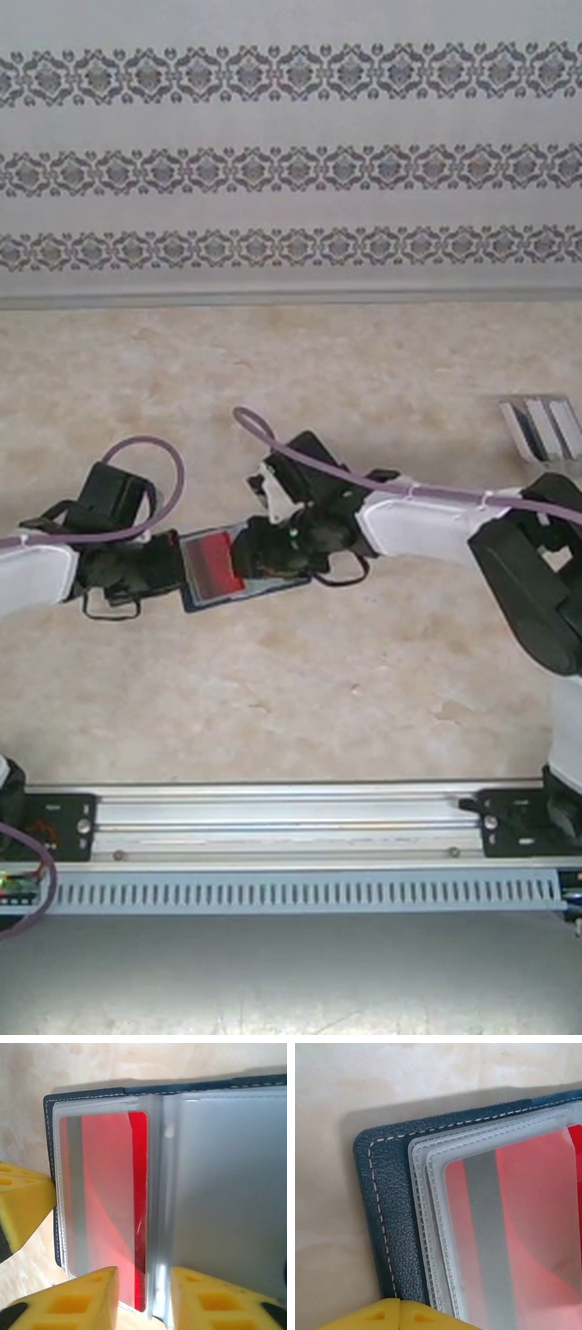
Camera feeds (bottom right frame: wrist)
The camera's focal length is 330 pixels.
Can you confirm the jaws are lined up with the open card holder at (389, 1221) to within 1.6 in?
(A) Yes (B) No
(A) Yes
